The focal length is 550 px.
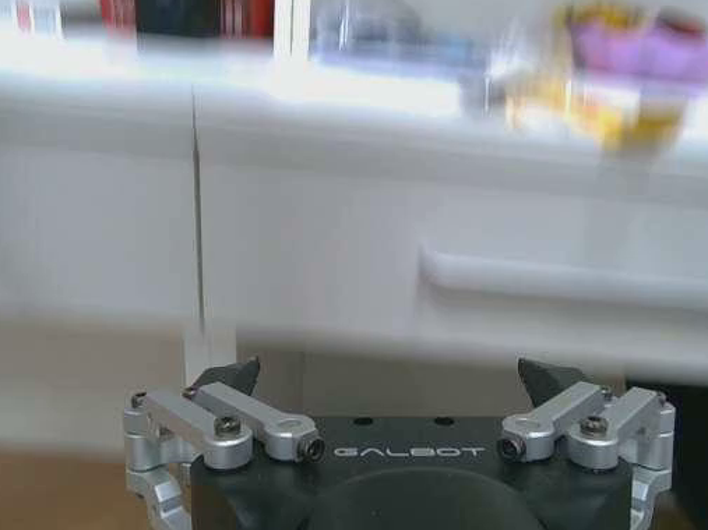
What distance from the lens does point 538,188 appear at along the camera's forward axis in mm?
304

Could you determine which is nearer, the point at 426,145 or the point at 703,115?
the point at 426,145

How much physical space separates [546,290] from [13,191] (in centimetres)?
31.7

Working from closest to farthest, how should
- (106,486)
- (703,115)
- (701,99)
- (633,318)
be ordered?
1. (633,318)
2. (703,115)
3. (701,99)
4. (106,486)

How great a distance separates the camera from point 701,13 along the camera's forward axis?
2.493ft

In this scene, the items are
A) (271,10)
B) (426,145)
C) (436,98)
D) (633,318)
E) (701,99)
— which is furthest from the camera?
(271,10)

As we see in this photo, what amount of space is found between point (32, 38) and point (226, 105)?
43.6 centimetres

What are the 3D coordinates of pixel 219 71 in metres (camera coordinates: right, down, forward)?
(-0.098, -0.141, 0.394)

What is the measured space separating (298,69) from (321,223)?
0.696 ft

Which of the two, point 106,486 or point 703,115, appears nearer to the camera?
point 703,115

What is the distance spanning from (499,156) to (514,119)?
35 mm

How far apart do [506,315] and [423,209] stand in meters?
0.087

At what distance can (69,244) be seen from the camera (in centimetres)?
33.1

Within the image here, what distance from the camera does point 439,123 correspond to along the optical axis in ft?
0.972

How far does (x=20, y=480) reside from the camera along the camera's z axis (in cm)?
100.8

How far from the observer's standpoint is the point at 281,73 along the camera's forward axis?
412 millimetres

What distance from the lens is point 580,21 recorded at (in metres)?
0.671

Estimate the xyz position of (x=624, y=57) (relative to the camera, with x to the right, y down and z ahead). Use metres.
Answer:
(0.325, -0.249, 0.636)

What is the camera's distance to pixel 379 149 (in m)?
0.299

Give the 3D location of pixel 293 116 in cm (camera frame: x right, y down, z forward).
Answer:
(-3.2, -8.1, 29.3)

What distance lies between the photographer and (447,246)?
0.322 metres

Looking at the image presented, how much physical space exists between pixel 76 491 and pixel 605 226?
1.031 metres

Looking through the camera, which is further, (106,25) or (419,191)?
(106,25)
